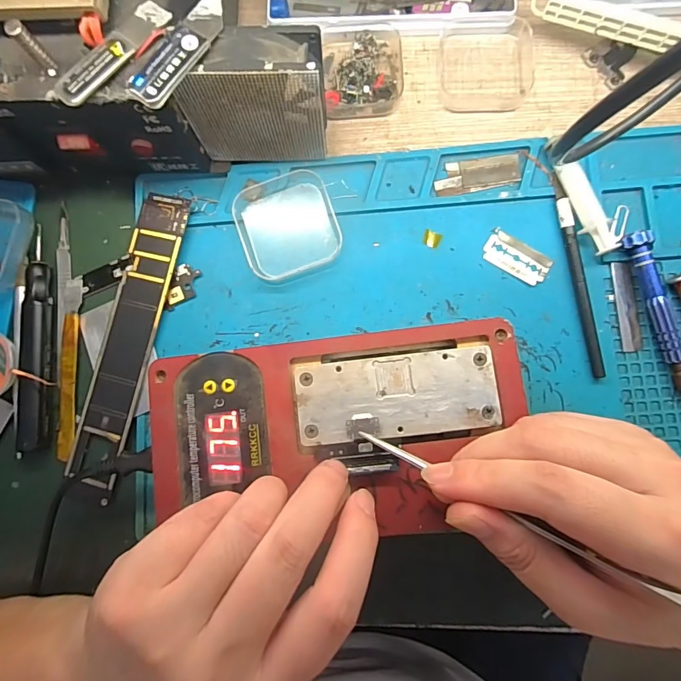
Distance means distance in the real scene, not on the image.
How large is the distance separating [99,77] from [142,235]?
0.100 m

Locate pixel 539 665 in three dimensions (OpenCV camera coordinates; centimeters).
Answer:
(23.2, 37.8, 50.2)

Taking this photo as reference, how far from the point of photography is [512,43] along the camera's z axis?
0.955 feet

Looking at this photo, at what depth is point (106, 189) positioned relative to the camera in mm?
291

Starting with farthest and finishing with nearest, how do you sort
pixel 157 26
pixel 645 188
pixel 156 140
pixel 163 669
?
pixel 645 188
pixel 156 140
pixel 157 26
pixel 163 669

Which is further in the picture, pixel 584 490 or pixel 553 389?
pixel 553 389

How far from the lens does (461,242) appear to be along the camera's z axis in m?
0.277

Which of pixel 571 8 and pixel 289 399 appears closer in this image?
pixel 289 399

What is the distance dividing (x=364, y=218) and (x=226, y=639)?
0.777 ft

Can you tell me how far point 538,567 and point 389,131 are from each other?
0.894 feet

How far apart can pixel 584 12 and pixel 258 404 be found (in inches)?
12.46

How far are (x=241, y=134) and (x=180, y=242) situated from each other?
3.21 inches

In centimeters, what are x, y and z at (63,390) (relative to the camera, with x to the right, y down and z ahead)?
(-18.5, 3.3, 27.8)

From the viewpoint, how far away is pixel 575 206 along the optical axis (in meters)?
0.266

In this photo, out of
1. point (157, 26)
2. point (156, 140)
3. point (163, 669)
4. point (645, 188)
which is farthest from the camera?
point (645, 188)

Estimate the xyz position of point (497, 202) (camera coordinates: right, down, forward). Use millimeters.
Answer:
(106, -93, 279)

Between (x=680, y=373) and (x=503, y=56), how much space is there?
0.243m

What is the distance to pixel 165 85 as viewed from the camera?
199mm

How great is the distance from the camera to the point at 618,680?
0.965 meters

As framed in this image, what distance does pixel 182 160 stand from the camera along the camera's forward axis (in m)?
0.265

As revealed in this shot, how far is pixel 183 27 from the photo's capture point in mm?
201

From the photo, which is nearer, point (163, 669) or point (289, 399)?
point (163, 669)

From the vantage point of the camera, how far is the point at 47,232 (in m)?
0.289
